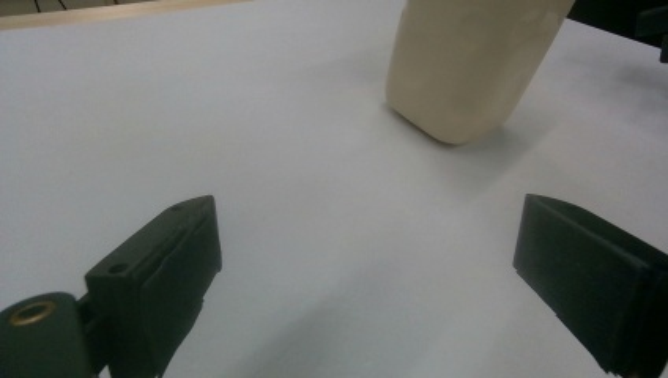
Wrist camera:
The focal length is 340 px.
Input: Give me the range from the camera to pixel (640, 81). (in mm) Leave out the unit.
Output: 370
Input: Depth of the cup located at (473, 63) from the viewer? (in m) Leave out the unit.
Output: 0.196
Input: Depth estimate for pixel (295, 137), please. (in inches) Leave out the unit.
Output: 9.2
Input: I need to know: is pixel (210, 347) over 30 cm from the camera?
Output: No.
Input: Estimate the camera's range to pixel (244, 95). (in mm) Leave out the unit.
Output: 264
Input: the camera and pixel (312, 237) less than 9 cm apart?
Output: No.
